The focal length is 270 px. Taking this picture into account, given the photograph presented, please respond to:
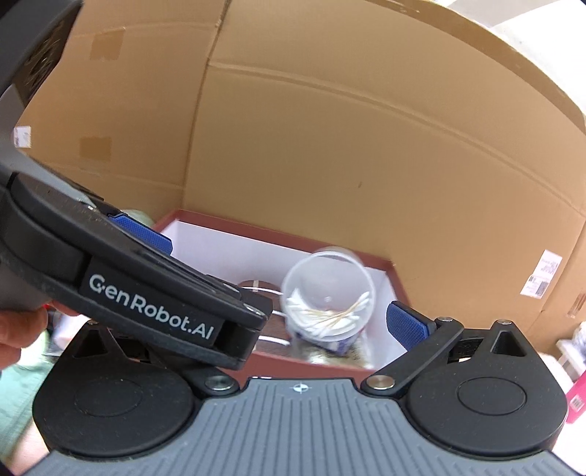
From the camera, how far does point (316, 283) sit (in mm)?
256

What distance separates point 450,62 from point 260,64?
0.214 m

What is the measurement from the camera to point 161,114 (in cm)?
27.3

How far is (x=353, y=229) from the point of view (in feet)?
1.021

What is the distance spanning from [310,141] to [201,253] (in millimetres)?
187

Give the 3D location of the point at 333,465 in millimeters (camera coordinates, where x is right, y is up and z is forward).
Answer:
(5, -38, 34)

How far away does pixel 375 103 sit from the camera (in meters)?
0.257

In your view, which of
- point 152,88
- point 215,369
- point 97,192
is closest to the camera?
point 215,369

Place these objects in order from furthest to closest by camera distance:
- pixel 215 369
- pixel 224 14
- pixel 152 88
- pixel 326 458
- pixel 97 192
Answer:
pixel 97 192
pixel 152 88
pixel 224 14
pixel 215 369
pixel 326 458

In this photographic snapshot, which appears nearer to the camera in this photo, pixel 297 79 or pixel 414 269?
pixel 297 79

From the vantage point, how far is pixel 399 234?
310 mm

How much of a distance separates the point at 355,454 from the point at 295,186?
0.913 ft

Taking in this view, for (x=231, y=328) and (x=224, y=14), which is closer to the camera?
(x=231, y=328)

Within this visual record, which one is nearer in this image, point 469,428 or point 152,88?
point 469,428

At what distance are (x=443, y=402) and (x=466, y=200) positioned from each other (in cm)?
30.6

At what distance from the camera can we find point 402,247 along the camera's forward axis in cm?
31.6

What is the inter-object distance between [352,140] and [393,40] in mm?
129

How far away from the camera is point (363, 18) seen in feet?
0.727

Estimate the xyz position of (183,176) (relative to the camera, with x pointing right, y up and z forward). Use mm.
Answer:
(-142, 74, 303)

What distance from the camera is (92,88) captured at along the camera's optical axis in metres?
0.250

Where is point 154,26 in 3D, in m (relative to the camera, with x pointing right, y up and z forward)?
(-0.181, 0.259, 0.223)

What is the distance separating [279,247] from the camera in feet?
1.050

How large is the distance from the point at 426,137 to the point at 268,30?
0.209 meters
